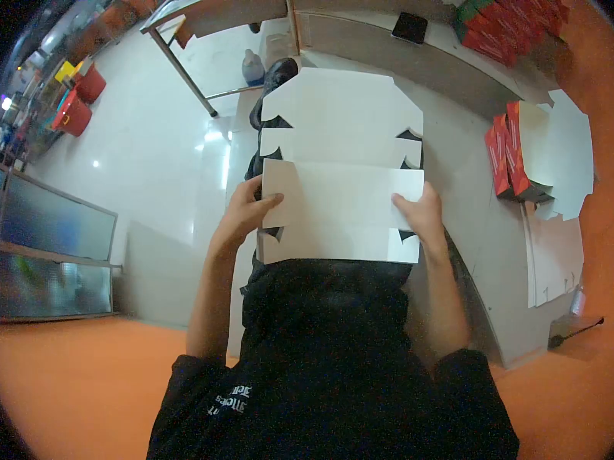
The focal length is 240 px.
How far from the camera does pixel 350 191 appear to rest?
399mm

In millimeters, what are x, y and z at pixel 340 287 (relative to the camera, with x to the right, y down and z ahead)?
(57, 99, 398)

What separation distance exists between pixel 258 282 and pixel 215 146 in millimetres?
1081

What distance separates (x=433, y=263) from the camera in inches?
12.69

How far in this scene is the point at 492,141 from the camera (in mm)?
424

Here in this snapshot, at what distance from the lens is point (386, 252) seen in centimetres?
40.9

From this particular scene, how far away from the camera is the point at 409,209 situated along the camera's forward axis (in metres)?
0.346

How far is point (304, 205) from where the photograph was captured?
39.2 centimetres

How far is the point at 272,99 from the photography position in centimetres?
36.8

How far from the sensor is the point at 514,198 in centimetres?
42.7

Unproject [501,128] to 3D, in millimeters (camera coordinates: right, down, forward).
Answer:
(450, -244, 370)

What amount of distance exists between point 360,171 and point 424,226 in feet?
0.483

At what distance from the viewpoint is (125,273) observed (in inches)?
47.51

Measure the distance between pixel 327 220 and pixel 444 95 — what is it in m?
0.487

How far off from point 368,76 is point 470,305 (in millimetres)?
505

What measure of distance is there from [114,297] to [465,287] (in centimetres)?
174.0

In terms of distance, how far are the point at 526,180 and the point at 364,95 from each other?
0.379 m

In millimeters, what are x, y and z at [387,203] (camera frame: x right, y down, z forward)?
(143, -49, 402)
